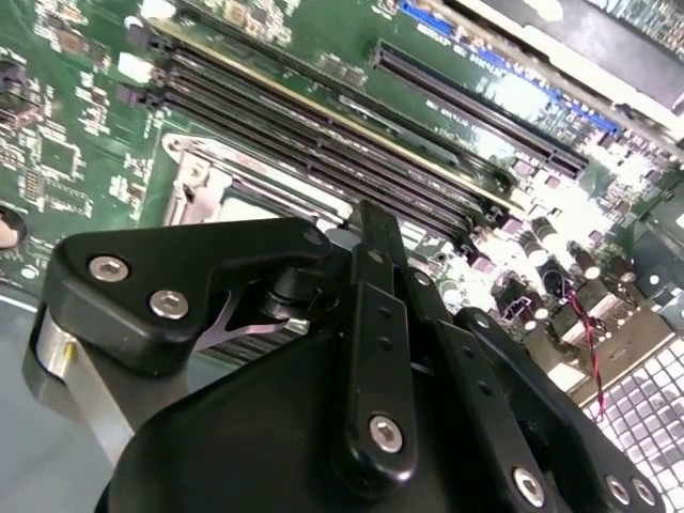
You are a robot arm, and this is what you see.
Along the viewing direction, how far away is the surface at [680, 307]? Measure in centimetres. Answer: It's about 16.8 centimetres away.
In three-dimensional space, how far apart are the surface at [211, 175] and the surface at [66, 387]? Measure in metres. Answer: Roughly 0.113 metres.
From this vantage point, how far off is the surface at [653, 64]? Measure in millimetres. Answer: Close to 86 millimetres.
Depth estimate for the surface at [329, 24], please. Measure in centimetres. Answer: The surface at [329, 24] sits about 14.8 centimetres away.
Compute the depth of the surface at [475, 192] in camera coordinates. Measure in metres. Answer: The depth is 0.174 metres.
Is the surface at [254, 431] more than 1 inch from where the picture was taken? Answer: yes
